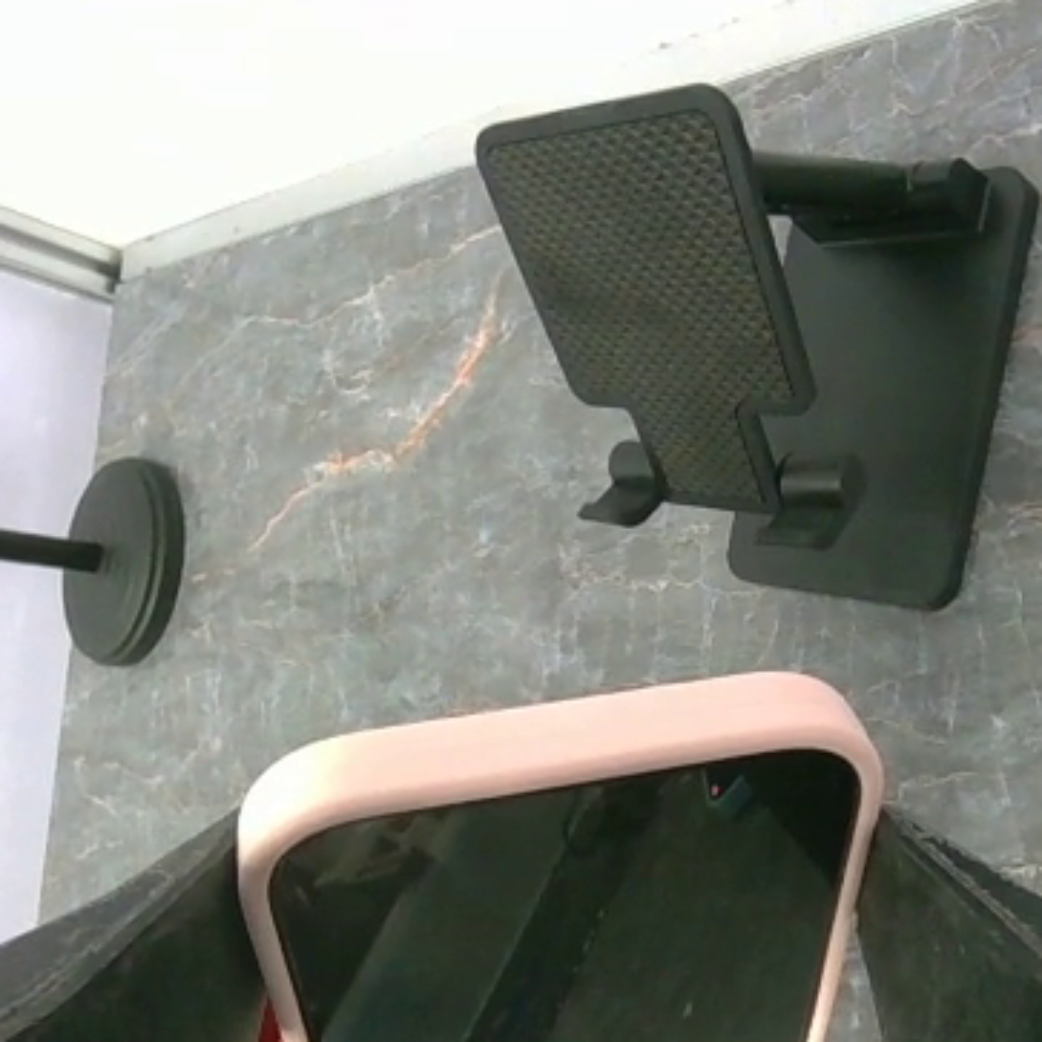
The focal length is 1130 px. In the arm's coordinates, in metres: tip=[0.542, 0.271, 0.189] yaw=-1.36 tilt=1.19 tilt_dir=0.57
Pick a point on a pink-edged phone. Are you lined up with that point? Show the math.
Pink-edged phone: at (549, 928)
Spot straight below the gripper: (571, 830)
Error right in the image ≈ 0.003 m
Error up in the image ≈ -0.013 m
Image right, in the arm's axes = (cos(yaw), sin(yaw)) = (cos(-1.36), sin(-1.36)) = (0.209, -0.978)
Image up, in the arm's axes = (-sin(yaw), cos(yaw)) = (0.978, 0.209)
Move = error right · image right + error up · image up = 0.003 · (0.209, -0.978) + (-0.013) · (0.978, 0.209) = (-0.012, -0.006) m
Goal = tip + move = (0.542, 0.271) + (-0.012, -0.006) = (0.530, 0.265) m
Distance to move = √((-0.012)² + (-0.006)²) = 0.013 m
Lined up (within 0.02 m)? 0.013 < 0.02, so yes
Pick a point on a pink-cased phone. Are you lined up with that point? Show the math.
Pink-cased phone: at (523, 750)
Spot straight below the gripper: (571, 830)
Error right in the image ≈ 0.017 m, ignoring height (the point only appears left of the landing spot because of the viewpoint)
Error up in the image ≈ 0.007 m
Image right, in the arm's axes = (cos(yaw), sin(yaw)) = (cos(-1.36), sin(-1.36)) = (0.209, -0.978)
Image up, in the arm's axes = (-sin(yaw), cos(yaw)) = (0.978, 0.209)
Move = error right · image right + error up · image up = 0.017 · (0.209, -0.978) + 0.007 · (0.978, 0.209) = (0.010, -0.015) m
Goal = tip + move = (0.542, 0.271) + (0.010, -0.015) = (0.552, 0.256) m
Distance to move = √(0.010² + (-0.015)²) = 0.018 m
Lined up (within 0.02 m)? 0.018 < 0.02, so yes
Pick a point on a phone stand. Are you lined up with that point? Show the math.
Phone stand: at (810, 391)
Spot straight below the gripper: (571, 830)
Error right in the image ≈ -0.007 m, ignoring height (the point only appears right of the landing spot because of the viewpoint)
Error up in the image ≈ 0.091 m
Image right, in the arm's axes = (cos(yaw), sin(yaw)) = (cos(-1.36), sin(-1.36)) = (0.209, -0.978)
Image up, in the arm's axes = (-sin(yaw), cos(yaw)) = (0.978, 0.209)
Move = error right · image right + error up · image up = -0.007 · (0.209, -0.978) + 0.091 · (0.978, 0.209) = (0.088, 0.026) m
Goal = tip + move = (0.542, 0.271) + (0.088, 0.026) = (0.630, 0.297) m
Distance to move = √(0.088² + 0.026²) = 0.092 m
Lined up (within 0.02 m)? 0.092 ≥ 0.02, so no
